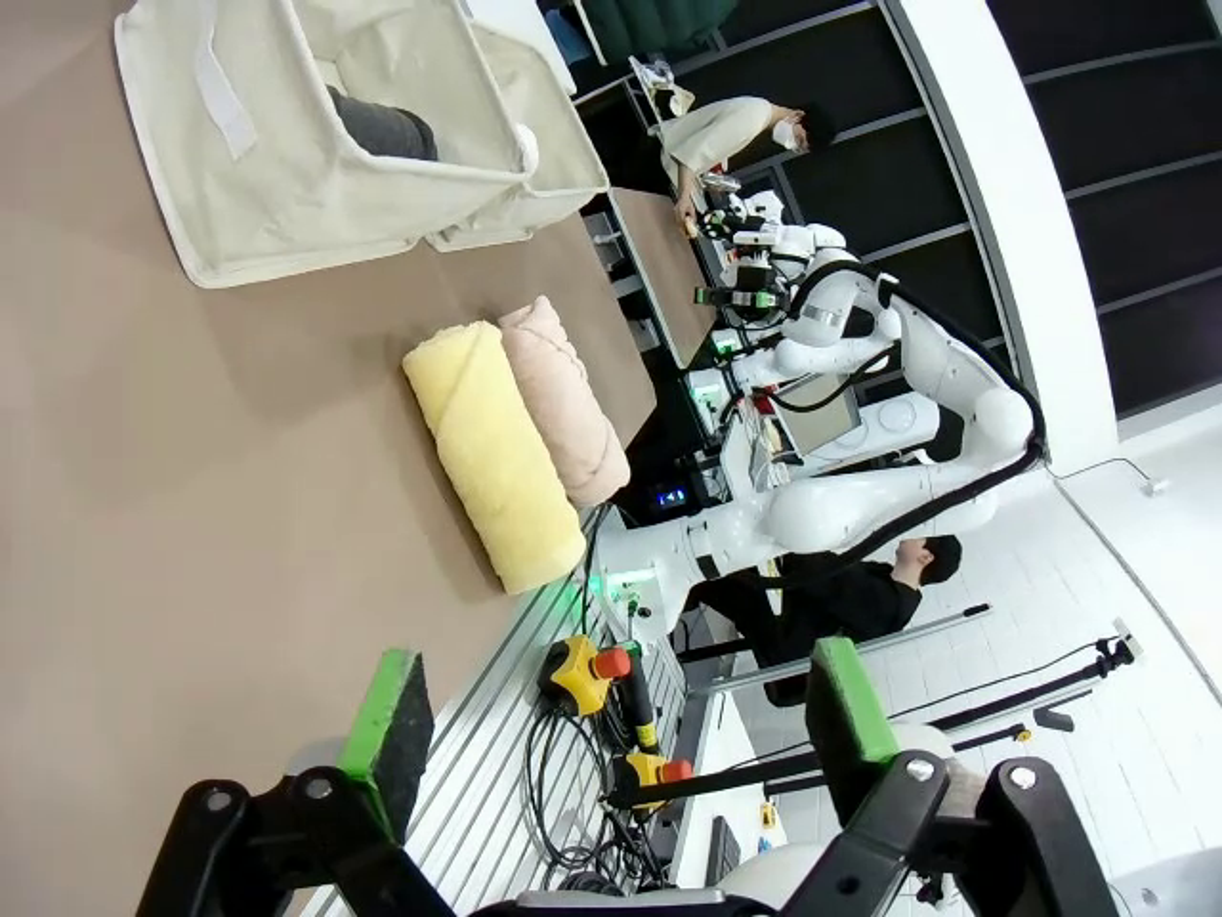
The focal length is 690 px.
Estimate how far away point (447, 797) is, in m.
0.611
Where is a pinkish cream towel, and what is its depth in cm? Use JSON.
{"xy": [568, 400], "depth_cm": 67.5}
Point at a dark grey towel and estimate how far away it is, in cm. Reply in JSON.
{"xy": [384, 130], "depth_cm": 45.3}
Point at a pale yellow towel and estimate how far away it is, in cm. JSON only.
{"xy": [493, 449], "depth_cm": 51.9}
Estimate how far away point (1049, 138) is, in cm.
340.7
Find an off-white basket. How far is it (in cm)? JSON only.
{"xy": [251, 191], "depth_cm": 32.3}
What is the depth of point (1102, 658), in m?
0.600
